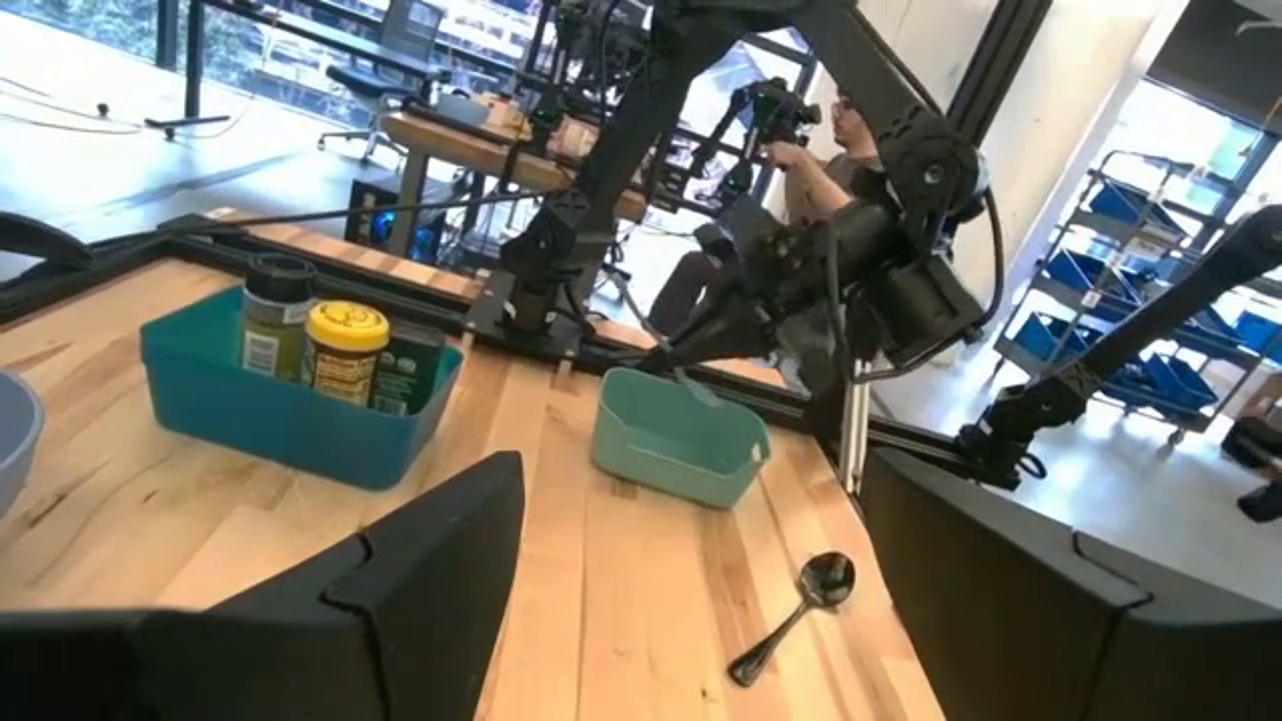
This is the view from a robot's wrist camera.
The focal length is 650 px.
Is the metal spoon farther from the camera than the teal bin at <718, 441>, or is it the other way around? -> the teal bin
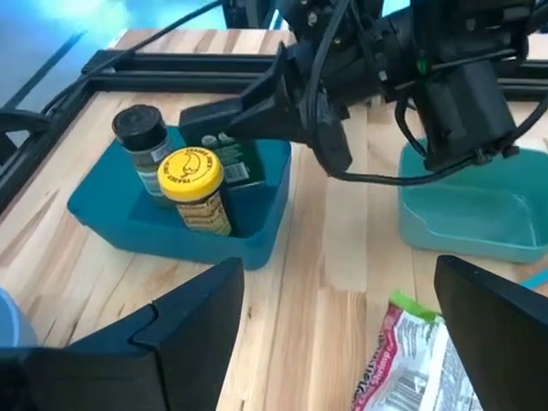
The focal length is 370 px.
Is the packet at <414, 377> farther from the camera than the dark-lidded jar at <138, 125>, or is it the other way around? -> the dark-lidded jar
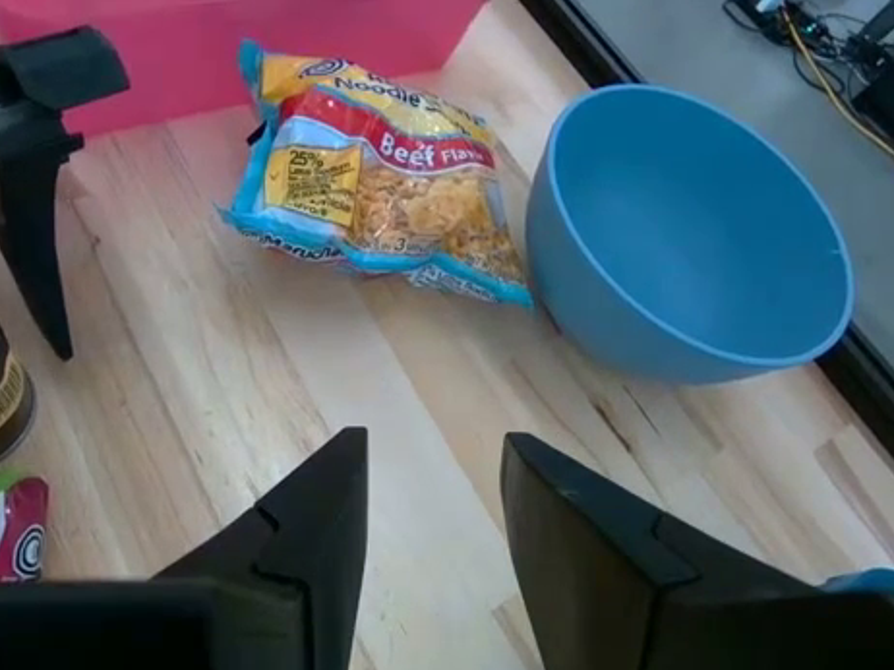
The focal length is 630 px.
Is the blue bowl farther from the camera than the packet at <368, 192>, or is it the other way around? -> the blue bowl
